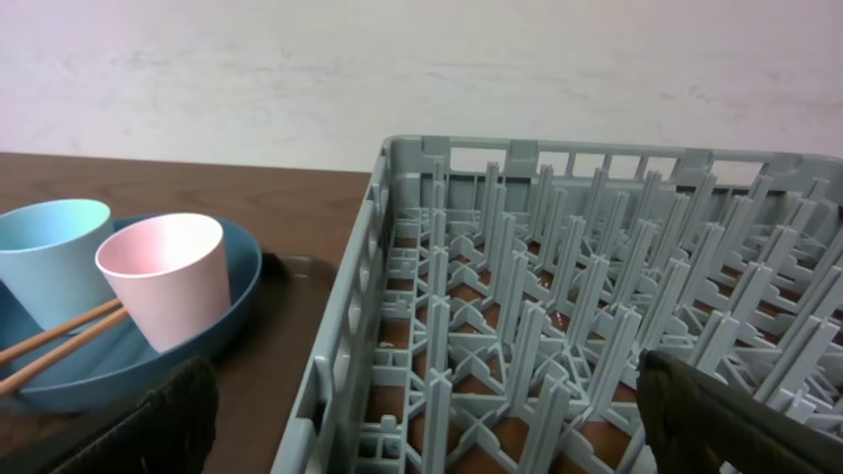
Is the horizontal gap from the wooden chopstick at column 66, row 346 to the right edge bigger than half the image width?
Yes
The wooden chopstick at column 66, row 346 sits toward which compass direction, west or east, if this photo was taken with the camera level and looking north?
West
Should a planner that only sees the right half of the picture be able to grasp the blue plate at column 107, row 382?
No
